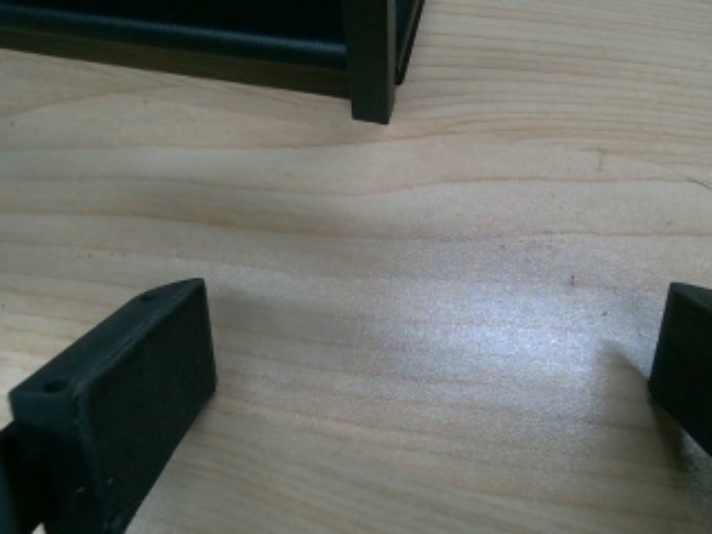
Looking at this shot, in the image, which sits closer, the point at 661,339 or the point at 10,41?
the point at 661,339

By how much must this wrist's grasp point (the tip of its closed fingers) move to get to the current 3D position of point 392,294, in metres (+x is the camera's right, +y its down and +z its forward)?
(-0.006, 0.002, 0.030)

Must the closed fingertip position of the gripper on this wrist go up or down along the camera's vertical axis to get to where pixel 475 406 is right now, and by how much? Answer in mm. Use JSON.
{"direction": "down", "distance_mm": 30}

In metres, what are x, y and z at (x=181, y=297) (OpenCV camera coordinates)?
(-0.031, 0.005, 0.088)

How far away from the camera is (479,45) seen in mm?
191

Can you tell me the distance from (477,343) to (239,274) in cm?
7.4

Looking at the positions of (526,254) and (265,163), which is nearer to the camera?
(526,254)

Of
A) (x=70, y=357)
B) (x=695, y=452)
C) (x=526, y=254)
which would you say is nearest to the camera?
(x=70, y=357)

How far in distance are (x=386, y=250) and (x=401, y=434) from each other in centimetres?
5.5

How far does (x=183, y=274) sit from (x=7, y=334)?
0.171 feet

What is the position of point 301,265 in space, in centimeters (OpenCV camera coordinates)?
(-1.6, 0.0, 15.0)

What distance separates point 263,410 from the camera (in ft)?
0.425

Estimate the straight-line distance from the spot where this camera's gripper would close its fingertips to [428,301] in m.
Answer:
0.029

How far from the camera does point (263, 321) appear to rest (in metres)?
0.142

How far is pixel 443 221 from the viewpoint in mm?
152

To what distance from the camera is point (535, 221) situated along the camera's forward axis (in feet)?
0.487

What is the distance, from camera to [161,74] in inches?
7.85

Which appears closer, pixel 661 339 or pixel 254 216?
pixel 661 339

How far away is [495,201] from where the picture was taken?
6.05 inches

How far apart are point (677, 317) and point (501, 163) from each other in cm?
8.8

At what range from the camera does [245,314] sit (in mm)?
144

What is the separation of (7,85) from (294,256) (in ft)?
0.492

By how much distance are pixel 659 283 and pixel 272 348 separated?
11.3 centimetres

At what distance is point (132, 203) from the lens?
168mm

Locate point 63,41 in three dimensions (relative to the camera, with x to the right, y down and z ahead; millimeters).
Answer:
(-126, -98, 216)

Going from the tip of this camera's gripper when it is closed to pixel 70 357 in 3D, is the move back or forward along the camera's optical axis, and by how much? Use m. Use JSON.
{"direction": "back", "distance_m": 0.042}

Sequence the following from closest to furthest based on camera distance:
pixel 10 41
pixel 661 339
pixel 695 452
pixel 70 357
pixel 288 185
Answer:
pixel 70 357 → pixel 661 339 → pixel 695 452 → pixel 288 185 → pixel 10 41
